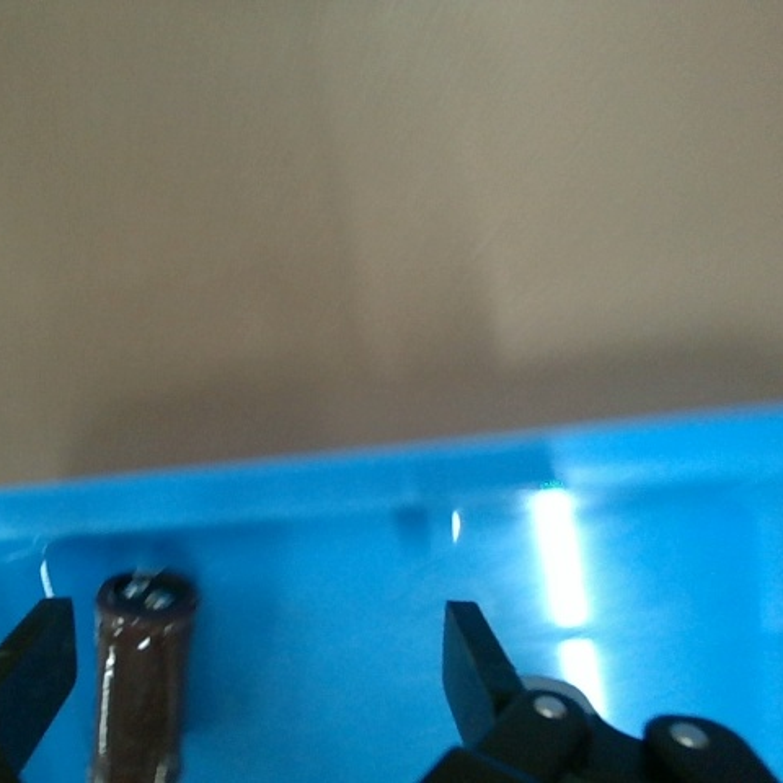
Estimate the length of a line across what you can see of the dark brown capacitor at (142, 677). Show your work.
Actual size ≈ 2.6 cm
Edges: (98, 675), (186, 679)
Size in the image = √((186 − 98)² + (679 − 675)²) = 88 px
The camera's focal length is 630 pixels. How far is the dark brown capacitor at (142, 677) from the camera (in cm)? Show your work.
Distance from the camera = focal length × actual size ÷ size in the image = 630 × 2.6 ÷ 88 = 18.6 cm
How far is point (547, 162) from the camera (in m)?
0.161
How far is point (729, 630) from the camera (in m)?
0.173
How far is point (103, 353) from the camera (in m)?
0.191
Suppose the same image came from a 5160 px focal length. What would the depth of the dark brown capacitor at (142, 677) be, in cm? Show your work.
Distance from the camera = focal length × actual size ÷ size in the image = 5160 × 2.6 ÷ 88 = 152.5 cm
